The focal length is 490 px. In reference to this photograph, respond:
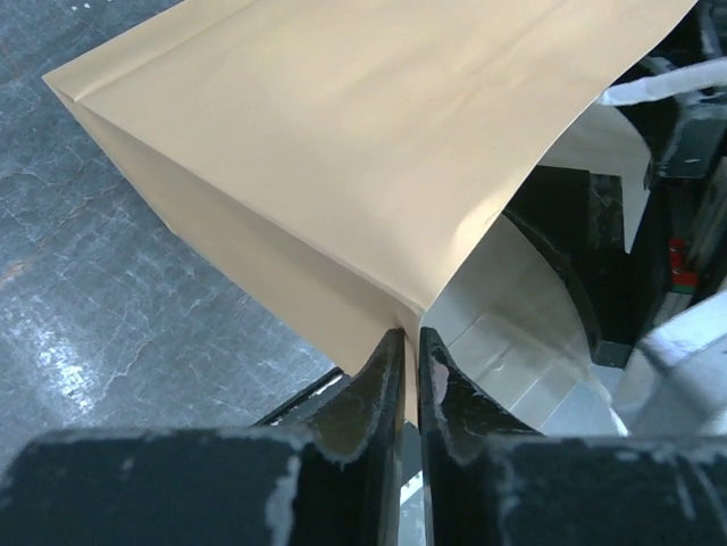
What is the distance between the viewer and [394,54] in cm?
17.1

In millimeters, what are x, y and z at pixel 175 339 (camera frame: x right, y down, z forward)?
(-125, 45, 346)

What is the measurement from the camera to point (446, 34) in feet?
0.567

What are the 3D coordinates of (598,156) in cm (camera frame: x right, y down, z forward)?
(11.7, -5.8, 23.4)

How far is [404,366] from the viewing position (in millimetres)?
107

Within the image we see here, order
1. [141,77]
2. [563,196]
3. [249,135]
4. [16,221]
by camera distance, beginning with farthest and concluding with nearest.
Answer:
[16,221]
[563,196]
[141,77]
[249,135]

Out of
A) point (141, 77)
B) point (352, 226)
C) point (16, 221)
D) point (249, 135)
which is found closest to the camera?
point (352, 226)

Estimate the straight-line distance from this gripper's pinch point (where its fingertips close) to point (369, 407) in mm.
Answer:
64

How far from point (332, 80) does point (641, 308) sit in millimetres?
141

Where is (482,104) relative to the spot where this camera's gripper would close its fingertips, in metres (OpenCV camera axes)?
(0.023, -0.073, 0.004)

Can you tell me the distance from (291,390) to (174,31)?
0.849ft

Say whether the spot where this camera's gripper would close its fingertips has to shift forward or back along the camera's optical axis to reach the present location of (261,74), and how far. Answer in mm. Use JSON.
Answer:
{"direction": "forward", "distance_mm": 26}

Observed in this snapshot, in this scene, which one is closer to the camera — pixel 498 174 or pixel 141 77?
pixel 498 174

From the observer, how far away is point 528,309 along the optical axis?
9.04 inches

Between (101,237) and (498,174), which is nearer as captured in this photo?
(498,174)

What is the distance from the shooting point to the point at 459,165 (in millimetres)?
144

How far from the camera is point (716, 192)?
0.427 ft

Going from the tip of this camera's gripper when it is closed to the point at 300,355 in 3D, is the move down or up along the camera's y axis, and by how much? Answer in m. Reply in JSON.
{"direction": "down", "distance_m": 0.044}

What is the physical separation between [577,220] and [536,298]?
0.042 metres

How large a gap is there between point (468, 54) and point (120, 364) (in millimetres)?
287

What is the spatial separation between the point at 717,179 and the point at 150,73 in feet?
0.624

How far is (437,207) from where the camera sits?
0.456 ft

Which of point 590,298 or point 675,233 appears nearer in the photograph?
point 675,233

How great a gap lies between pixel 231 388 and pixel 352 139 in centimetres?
25.6

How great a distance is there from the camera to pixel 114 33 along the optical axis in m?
0.330

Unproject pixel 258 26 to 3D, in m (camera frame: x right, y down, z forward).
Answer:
(-0.039, -0.092, 0.187)

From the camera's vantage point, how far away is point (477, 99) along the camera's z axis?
0.154 metres
